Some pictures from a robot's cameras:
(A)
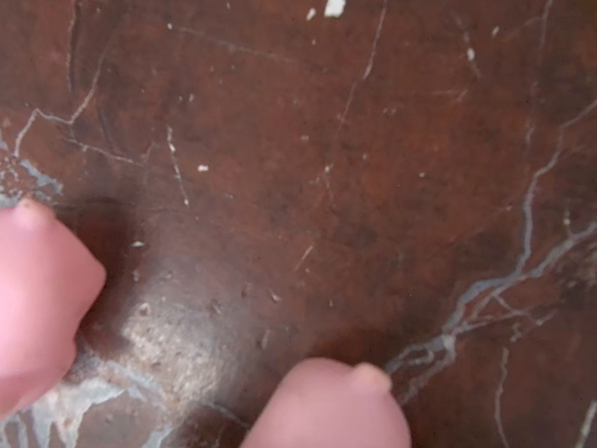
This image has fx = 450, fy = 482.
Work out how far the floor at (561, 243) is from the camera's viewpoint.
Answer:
The floor at (561, 243) has a depth from the camera of 9.9 cm.
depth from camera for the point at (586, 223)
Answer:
The camera sees the point at (586, 223) at a depth of 9.9 cm.
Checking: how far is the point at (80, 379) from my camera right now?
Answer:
The distance between the lens and the point at (80, 379) is 10.9 cm.
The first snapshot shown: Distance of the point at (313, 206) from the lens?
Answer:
The point at (313, 206) appears at a camera distance of 10.5 cm.
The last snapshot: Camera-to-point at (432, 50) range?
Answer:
From the lens, the point at (432, 50) is about 10.4 cm away.
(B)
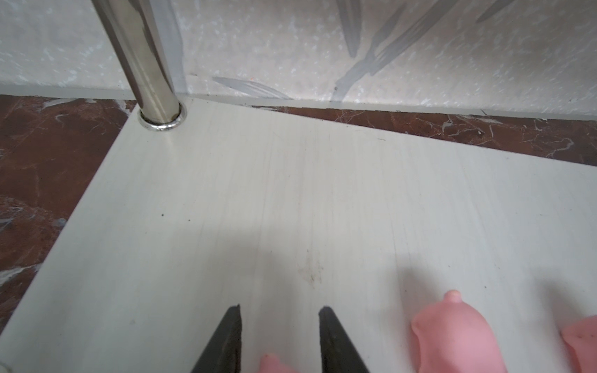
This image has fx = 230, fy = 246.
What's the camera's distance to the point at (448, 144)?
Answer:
Looking through the camera, the point at (448, 144) is about 19.5 cm away.
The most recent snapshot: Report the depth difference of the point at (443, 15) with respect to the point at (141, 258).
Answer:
The point at (443, 15) is more remote from the camera than the point at (141, 258) by 15.0 cm.
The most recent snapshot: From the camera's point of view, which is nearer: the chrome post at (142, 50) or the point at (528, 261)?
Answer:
Between the chrome post at (142, 50) and the point at (528, 261), the one closer to the camera is the chrome post at (142, 50).
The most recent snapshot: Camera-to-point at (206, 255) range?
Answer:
The estimated depth of the point at (206, 255) from the camera is 12.0 cm.
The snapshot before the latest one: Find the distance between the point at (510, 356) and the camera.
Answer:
As far as I can tell, the point at (510, 356) is 9.9 cm from the camera.
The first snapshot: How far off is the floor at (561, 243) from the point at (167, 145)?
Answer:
Measured in 3D, the distance from the point at (167, 145) to the floor at (561, 243) is 9.2 cm.
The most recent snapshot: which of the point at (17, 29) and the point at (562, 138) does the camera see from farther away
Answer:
Seen from the camera, of the point at (17, 29) and the point at (562, 138) the further one is the point at (562, 138).
